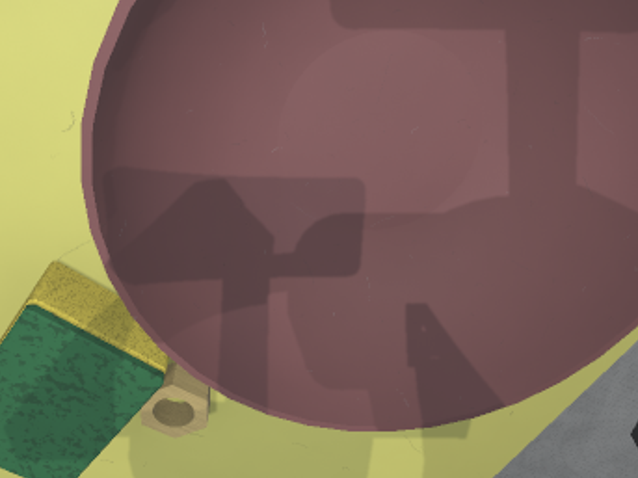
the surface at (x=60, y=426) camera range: 25 cm
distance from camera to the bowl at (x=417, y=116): 23 cm
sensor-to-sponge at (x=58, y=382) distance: 24 cm
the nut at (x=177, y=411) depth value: 29 cm
